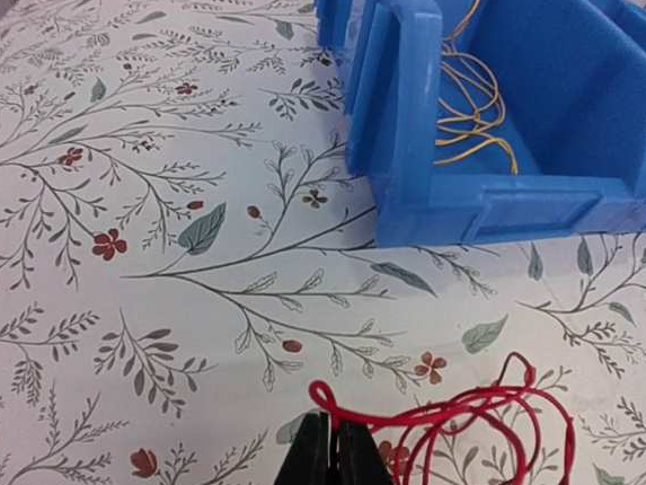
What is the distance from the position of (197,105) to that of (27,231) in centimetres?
13.2

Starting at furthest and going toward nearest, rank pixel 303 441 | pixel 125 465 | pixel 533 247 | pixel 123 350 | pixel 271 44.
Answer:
pixel 271 44
pixel 533 247
pixel 123 350
pixel 125 465
pixel 303 441

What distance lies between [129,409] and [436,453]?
0.424ft

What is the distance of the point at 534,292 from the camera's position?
0.619 ft

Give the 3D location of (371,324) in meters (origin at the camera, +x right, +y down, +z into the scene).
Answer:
(0.022, 0.037, 0.169)

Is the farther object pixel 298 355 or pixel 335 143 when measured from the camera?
pixel 335 143

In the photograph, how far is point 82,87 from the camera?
233 millimetres

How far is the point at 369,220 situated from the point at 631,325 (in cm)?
18.2

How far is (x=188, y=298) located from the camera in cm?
16.5

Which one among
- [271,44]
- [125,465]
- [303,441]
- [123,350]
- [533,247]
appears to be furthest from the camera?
[271,44]

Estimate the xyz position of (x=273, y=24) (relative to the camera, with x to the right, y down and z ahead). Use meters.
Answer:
(-0.045, -0.192, 0.300)

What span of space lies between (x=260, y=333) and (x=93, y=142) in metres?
0.160

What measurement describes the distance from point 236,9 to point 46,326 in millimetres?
309

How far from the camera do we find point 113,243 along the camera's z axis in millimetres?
173

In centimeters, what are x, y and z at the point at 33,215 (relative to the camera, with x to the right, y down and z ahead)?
(-16.3, -1.4, 17.3)

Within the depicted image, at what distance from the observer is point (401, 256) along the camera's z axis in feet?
0.625

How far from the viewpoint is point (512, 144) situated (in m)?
0.242

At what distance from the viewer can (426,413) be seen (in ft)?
0.493

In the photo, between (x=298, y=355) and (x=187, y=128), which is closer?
(x=298, y=355)

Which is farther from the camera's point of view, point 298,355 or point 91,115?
point 91,115

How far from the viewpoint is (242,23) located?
296mm

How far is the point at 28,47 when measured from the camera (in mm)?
259

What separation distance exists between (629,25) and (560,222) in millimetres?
272
